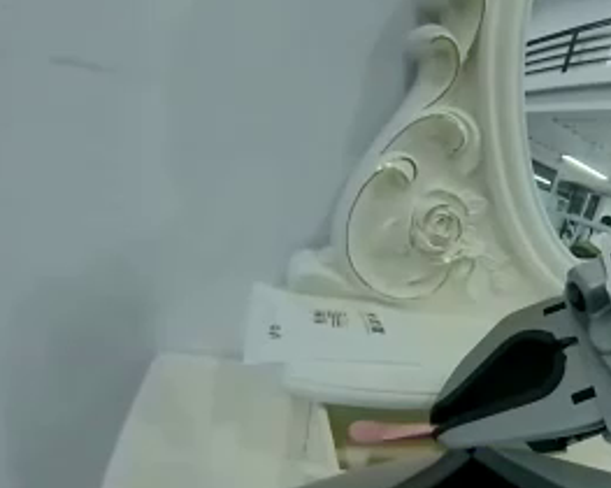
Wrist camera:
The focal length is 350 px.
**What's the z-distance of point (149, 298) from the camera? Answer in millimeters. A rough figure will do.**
361 mm

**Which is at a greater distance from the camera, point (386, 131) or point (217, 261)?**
point (217, 261)

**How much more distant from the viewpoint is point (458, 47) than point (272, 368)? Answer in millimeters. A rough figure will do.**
40 mm

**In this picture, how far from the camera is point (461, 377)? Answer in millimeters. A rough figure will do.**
195 mm

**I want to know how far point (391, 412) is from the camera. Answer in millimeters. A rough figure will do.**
218 mm

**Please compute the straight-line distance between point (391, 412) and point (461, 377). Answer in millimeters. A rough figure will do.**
56 mm

